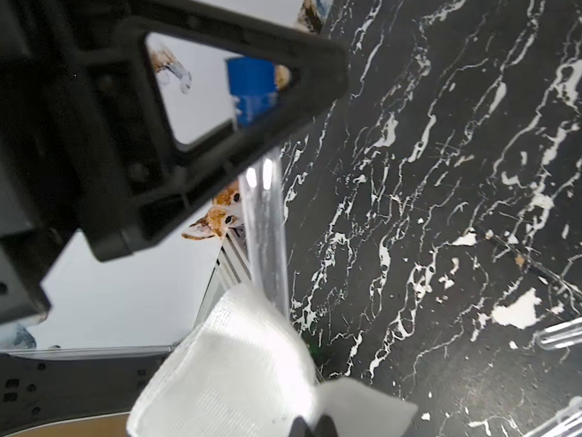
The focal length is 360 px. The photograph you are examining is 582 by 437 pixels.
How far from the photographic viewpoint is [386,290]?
40.0cm

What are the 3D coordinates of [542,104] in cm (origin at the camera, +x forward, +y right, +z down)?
(29.6, 21.6, -9.0)

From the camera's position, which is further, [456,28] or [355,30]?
[355,30]

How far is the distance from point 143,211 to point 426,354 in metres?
0.330

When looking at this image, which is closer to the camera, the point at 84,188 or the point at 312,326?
the point at 84,188

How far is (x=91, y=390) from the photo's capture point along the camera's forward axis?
351 mm

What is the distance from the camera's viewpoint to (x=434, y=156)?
0.376 meters

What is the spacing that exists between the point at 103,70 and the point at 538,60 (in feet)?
1.156

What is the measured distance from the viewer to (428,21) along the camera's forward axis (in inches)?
16.15

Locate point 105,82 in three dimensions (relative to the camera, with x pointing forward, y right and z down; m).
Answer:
(0.088, -0.043, -0.029)

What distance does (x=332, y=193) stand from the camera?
50.3 cm

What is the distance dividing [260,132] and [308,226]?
0.427 meters

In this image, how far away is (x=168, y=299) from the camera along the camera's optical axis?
0.763 metres

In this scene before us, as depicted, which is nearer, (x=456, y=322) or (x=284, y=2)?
(x=456, y=322)

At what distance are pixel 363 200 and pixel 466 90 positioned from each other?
162 mm

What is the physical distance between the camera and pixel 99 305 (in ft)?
2.296

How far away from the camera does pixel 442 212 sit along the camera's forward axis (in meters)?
0.358

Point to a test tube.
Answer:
(262,219)
